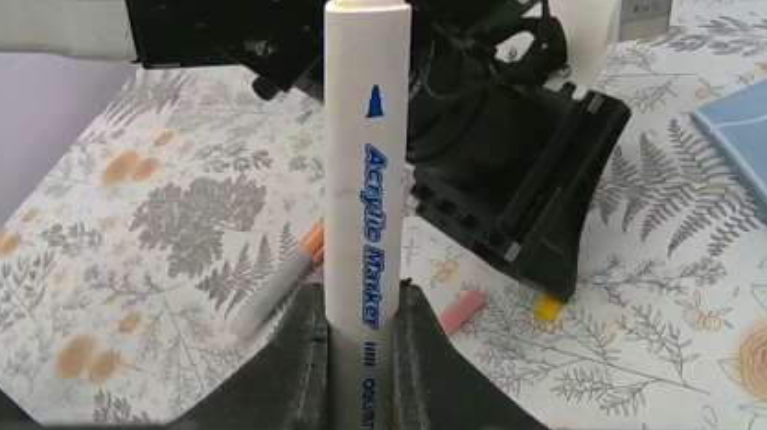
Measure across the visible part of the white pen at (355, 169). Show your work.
Real span ≈ 1.2 cm
Edges: (326, 169), (401, 169)
Span in pixels = 401 − 326 = 75 px
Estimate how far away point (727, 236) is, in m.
0.392
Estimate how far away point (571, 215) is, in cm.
36.6
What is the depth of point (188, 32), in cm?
25.1
